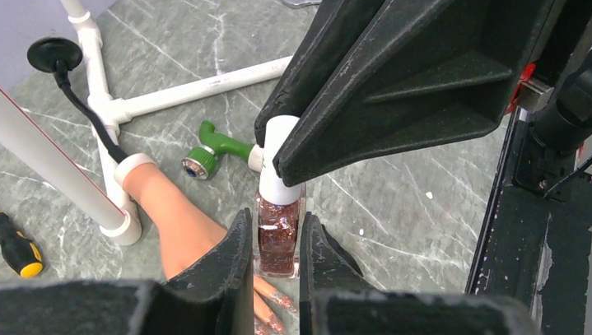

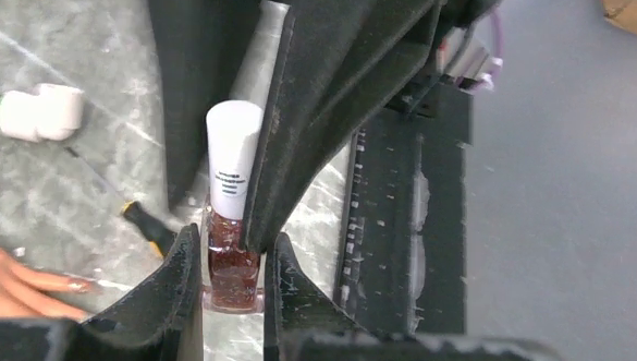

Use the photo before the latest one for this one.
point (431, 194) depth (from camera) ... 0.464 meters
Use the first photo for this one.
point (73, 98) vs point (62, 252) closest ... Point (62, 252)
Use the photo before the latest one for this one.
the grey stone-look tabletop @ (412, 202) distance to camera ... 0.458 meters
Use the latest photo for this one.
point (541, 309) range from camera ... 0.473 meters
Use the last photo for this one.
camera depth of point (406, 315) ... 0.421 meters
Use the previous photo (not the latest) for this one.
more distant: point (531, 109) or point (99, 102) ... Point (99, 102)
